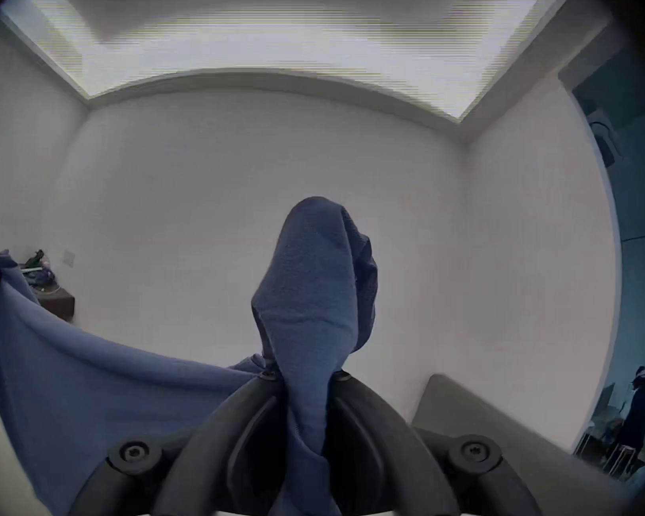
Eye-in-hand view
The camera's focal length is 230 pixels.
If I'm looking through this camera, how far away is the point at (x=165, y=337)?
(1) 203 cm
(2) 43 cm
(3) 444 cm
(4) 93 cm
4
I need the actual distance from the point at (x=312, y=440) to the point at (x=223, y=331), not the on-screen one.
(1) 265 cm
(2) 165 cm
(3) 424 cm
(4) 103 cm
4
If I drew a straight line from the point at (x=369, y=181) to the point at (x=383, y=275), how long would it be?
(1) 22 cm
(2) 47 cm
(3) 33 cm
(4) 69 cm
2
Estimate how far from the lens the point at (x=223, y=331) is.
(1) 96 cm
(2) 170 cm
1
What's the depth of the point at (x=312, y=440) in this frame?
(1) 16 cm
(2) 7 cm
2
